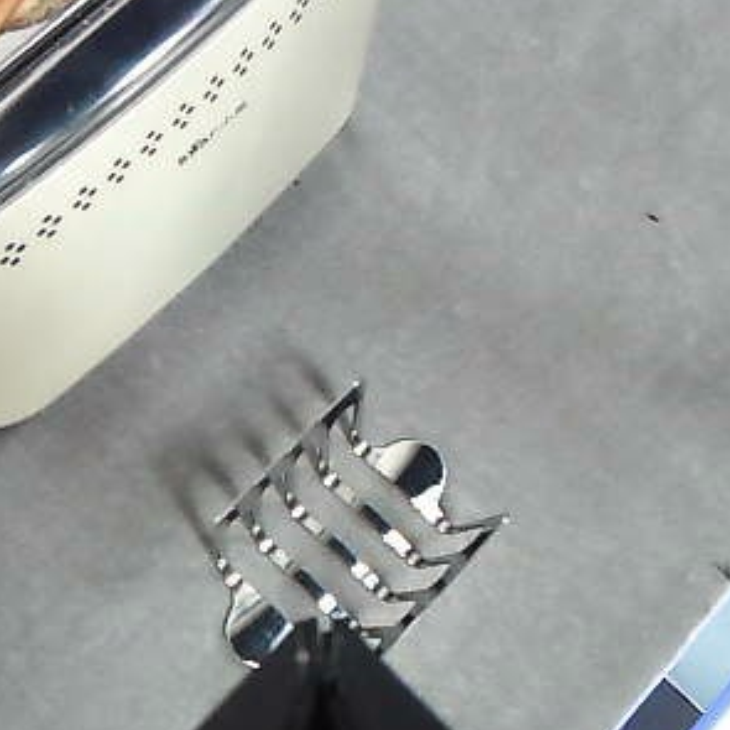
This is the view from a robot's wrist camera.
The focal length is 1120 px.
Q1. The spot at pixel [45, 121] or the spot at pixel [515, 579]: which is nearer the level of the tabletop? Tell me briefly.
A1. It's the spot at pixel [515, 579].

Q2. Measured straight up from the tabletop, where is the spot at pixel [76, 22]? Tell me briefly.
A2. Its height is 18.5 cm.

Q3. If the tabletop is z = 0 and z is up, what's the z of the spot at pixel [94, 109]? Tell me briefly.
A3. Its height is 17.9 cm.

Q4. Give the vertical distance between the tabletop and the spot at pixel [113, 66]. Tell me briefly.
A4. It's 18.2 cm up.

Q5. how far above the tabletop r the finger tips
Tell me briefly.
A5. The tips are 31.9 cm up.

